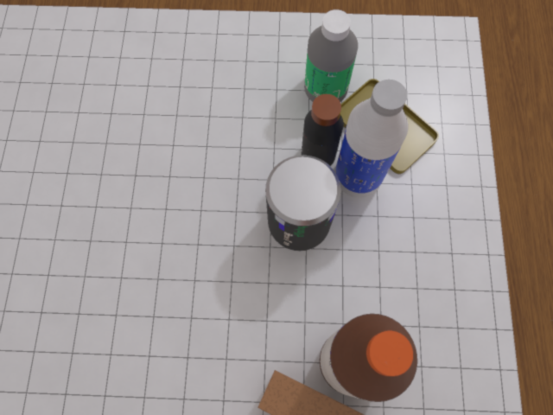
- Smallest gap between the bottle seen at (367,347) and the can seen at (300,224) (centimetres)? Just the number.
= 10
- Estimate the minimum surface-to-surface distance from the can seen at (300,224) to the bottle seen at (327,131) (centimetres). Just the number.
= 3
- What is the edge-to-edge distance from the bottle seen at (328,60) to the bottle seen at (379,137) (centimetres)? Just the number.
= 7
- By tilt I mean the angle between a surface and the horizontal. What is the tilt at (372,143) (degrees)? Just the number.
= 66
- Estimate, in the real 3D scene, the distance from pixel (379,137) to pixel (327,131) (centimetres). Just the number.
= 8
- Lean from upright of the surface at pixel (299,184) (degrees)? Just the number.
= 90
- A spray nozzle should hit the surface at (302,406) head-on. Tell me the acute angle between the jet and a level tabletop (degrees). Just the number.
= 90
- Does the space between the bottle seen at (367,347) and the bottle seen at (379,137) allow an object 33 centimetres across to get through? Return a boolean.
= false
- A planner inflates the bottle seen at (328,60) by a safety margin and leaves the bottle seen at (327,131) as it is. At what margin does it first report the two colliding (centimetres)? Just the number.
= 5
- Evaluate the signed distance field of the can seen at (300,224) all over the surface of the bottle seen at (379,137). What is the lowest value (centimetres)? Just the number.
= 3
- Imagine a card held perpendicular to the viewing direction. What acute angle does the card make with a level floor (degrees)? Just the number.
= 19
